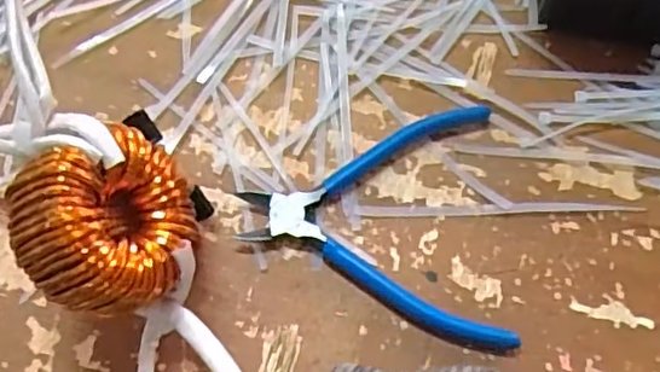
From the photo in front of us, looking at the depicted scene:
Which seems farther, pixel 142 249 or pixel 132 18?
pixel 132 18

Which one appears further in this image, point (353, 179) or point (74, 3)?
point (74, 3)

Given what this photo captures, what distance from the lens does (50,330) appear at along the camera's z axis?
33.9 cm

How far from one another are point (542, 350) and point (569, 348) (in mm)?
14

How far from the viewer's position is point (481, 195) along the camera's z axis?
0.371 m

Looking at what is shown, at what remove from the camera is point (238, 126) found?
1.282 ft

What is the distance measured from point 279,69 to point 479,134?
12.3cm

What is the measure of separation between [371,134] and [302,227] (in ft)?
0.243

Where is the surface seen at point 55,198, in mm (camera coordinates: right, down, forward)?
(-109, 5, 273)

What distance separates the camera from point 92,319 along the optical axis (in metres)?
0.339

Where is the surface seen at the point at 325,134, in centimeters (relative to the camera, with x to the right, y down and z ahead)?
(-0.2, -2.9, 38.8)

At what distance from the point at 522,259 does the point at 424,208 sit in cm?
5.7

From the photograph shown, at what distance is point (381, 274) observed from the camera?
34.1 cm

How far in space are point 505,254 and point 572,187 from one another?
5.6cm

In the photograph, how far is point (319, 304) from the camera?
0.345m

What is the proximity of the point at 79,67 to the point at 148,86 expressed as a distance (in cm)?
4.6

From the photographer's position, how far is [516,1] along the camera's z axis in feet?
1.412

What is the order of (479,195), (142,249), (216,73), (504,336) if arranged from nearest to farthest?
(142,249) → (504,336) → (479,195) → (216,73)

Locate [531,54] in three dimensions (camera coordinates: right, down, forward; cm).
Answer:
(12.1, -7.9, 41.5)

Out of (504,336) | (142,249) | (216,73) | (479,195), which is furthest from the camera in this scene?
(216,73)

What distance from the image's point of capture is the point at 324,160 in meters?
0.381

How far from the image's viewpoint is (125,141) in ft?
0.992

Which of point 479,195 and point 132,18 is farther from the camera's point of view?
point 132,18
